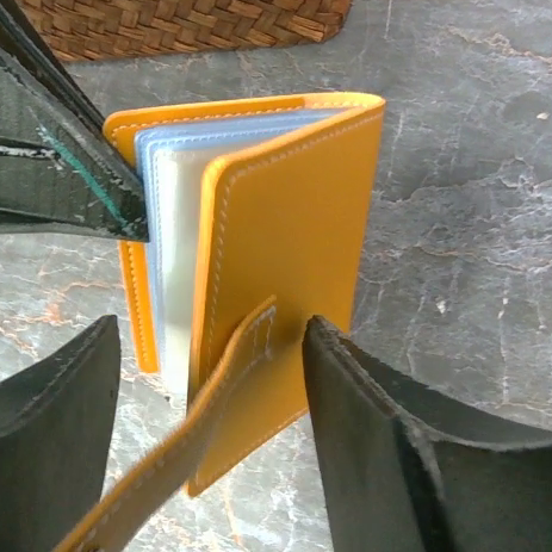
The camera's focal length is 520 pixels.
Along where the gripper points, the separation between its tips and the woven tray at (101, 18) is 5.8 inches.
The TCP must translate sideways to align with the woven tray at (101, 18), by 1.9 inches to the left.
